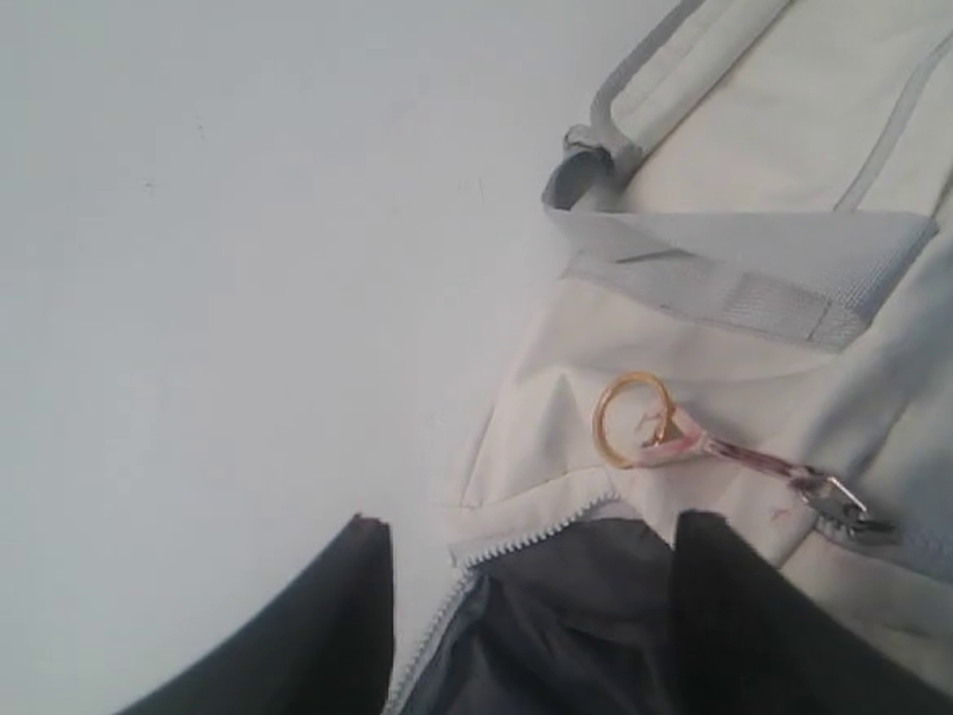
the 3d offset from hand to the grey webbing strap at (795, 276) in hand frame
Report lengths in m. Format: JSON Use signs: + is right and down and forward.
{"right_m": 0.087, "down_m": -0.003, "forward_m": 0.150}
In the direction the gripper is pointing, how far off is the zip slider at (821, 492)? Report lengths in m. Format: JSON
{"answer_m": 0.091}
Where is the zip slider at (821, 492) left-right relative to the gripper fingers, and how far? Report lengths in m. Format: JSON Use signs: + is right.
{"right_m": 0.080}
